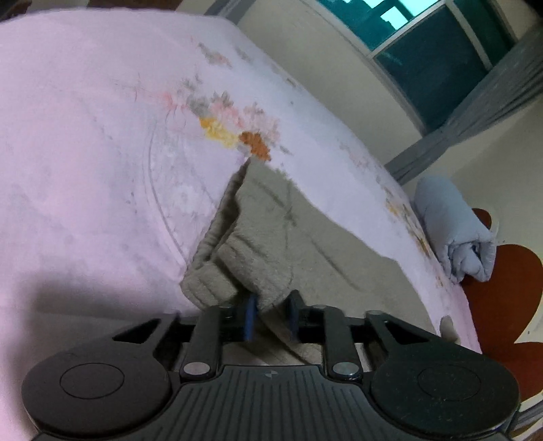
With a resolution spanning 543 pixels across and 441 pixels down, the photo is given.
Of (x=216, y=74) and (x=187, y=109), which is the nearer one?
(x=187, y=109)

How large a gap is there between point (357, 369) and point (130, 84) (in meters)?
0.274

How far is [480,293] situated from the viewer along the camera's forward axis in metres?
1.056

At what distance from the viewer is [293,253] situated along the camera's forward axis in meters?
0.193

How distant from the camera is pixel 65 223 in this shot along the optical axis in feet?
0.309

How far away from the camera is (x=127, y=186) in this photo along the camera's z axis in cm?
13.5

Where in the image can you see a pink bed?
(85, 152)

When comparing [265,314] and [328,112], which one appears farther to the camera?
[328,112]

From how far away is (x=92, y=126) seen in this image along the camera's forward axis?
5.17 inches

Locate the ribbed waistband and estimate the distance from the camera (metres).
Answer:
(258, 268), 0.146 metres

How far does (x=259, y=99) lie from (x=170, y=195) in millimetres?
360

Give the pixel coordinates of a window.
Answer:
(424, 44)

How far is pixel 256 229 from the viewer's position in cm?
17.3

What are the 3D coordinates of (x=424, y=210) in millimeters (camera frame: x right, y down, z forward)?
(823, -137, 1184)

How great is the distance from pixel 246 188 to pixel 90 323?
0.505ft

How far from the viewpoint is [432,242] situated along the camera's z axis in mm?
1062

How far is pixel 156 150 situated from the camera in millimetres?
170

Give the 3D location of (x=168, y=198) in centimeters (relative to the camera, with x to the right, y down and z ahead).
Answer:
(-6.8, -2.5, 15.6)

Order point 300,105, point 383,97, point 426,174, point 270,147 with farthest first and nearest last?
point 426,174, point 383,97, point 300,105, point 270,147

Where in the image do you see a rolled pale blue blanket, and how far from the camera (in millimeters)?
(454, 237), 924 millimeters

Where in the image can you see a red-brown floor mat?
(502, 305)

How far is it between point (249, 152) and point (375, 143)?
5.460ft
